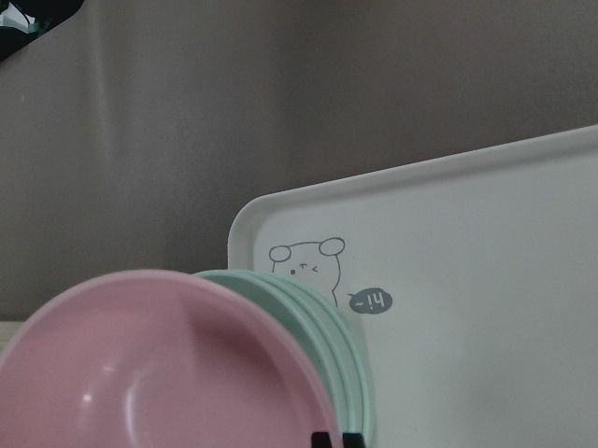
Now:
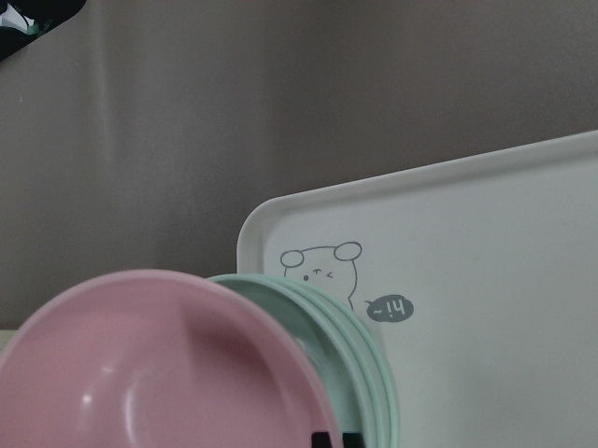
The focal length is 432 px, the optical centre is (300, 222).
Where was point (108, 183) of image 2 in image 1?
[107, 180]
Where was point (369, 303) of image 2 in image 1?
[351, 296]
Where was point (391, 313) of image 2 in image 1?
[372, 305]
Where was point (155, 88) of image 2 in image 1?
[151, 87]
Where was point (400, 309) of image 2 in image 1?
[380, 301]
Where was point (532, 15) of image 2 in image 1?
[506, 19]
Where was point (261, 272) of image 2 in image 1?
[250, 267]
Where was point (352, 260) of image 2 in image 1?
[336, 255]
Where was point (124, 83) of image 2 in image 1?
[121, 83]
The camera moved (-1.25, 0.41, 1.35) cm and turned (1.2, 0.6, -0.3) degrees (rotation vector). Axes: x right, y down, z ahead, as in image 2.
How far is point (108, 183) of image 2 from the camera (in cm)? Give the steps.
Match in image 1: (107, 180)
Lens distortion: small
Corrected for the turn = (107, 180) rotated by (-1.2, -0.6, 0.3) degrees = (102, 188)
Parallax in x = 102 - 108 = -6 px, too small to triangulate
Estimated depth ≈ 40.9 cm
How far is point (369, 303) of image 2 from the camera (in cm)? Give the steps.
Match in image 1: (351, 296)
Lens distortion: small
Corrected for the turn = (351, 296) rotated by (-1.2, -0.6, 0.3) degrees = (346, 306)
Parallax in x = 346 - 369 = -23 px
Pixels from centre = 346 - 300 = 46 px
Depth = (focal length × move right - pixels from centre × move ahead) / parallax = (432 × (-1.25) - 46 × 1.35) / (-23) = (-540 - 62.1) / (-23) = -602.1 / (-23) = 26.2 cm
